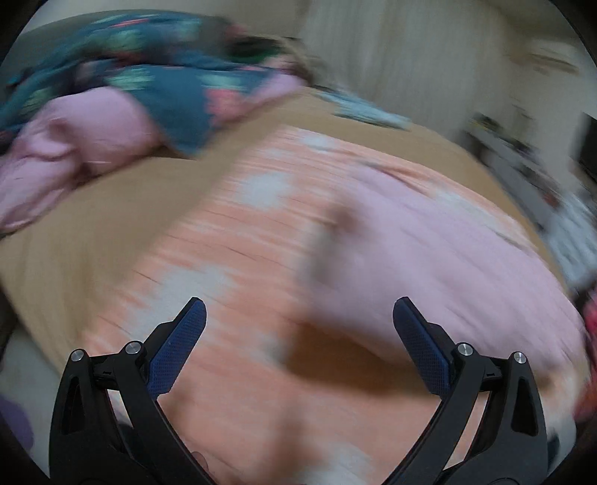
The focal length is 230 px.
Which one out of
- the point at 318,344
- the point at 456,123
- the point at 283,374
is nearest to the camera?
the point at 283,374

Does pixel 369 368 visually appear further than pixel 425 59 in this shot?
No

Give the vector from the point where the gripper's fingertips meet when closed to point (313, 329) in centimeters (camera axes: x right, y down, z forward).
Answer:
(1.6, 6.3, 9.8)

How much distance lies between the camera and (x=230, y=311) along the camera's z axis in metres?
0.229

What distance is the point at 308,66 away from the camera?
68.43 inches

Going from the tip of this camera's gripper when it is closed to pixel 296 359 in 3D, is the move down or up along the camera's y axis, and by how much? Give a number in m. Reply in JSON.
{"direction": "down", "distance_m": 0.084}

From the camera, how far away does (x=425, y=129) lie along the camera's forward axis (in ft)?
4.441

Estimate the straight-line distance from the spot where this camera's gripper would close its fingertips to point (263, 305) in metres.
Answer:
0.123

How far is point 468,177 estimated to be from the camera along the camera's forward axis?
2.661ft

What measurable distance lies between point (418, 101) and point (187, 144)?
8.838ft

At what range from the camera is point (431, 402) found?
0.177 meters

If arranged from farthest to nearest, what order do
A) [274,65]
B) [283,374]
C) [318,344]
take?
[274,65] > [318,344] > [283,374]

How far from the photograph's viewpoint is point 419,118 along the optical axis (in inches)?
86.98

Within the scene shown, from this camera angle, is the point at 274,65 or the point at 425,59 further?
the point at 425,59

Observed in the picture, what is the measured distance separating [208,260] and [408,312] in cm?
24.4

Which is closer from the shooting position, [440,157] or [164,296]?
[164,296]

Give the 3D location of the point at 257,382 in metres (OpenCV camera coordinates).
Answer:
(-0.038, 0.132, 0.178)

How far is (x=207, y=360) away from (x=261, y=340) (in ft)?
0.190

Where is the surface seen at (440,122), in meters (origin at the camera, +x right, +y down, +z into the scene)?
(1.723, -1.400, 2.150)

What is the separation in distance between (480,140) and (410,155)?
2214mm

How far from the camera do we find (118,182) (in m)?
0.360

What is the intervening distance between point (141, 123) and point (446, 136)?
305.2cm

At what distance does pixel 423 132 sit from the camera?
4.066 feet

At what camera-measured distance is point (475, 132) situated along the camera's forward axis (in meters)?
1.961

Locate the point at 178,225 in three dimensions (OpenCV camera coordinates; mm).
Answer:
(-180, -18, 312)

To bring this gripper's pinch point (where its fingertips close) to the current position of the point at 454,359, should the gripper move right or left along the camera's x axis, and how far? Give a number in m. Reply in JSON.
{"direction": "right", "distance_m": 0.057}

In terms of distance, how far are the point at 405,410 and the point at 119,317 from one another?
12.98 inches
